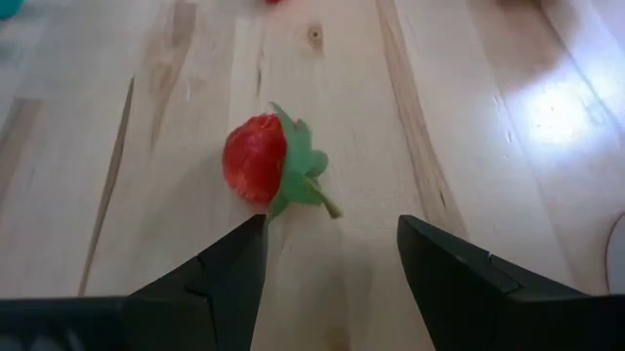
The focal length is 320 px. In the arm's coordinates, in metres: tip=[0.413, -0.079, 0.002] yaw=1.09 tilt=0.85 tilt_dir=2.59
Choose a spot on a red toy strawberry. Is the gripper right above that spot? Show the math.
Red toy strawberry: at (256, 161)
Spot straight below the gripper: (336, 239)
Error right in the picture ~ -0.030 m
Error up in the picture ~ 0.021 m
Picture right, in the arm's axes = (cos(yaw), sin(yaw)) = (cos(1.09), sin(1.09)) = (0.462, 0.887)
Picture up, in the arm's axes = (-sin(yaw), cos(yaw)) = (-0.887, 0.462)
Move = error right * picture right + error up * picture up = -0.030 * (0.462, 0.887) + 0.021 * (-0.887, 0.462) = (-0.032, -0.017) m
Goal = tip + move = (0.413, -0.079) + (-0.032, -0.017) = (0.381, -0.096) m
Length of the move = sqrt((-0.032)**2 + (-0.017)**2) = 0.036 m
Lined up (within 0.02 m)? 0.036 >= 0.02, so no
